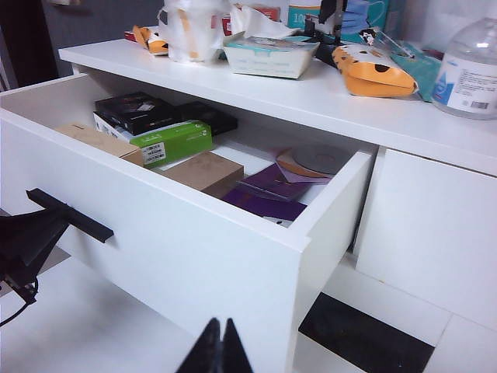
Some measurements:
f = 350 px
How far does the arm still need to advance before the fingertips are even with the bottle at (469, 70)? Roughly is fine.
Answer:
35cm
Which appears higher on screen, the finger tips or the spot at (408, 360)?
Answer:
the finger tips
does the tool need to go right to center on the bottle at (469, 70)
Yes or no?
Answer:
yes
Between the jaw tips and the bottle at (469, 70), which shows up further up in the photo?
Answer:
the bottle at (469, 70)
